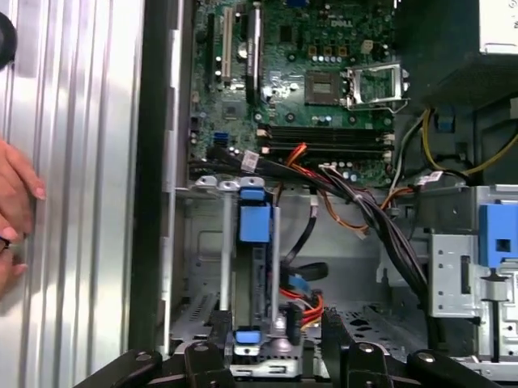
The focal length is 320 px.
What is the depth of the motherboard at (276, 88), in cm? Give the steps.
True size: about 24.0 cm
Edges: (192, 84), (394, 95)
Size in the image = sqrt((394 - 192)^2 + (95 - 84)^2) = 202 px
Distance from the camera = focal length * true size / size in the image = 320 * 24.0 / 202 = 38.0 cm
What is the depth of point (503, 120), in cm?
35.1
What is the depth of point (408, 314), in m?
0.341
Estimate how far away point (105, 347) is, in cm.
38.6
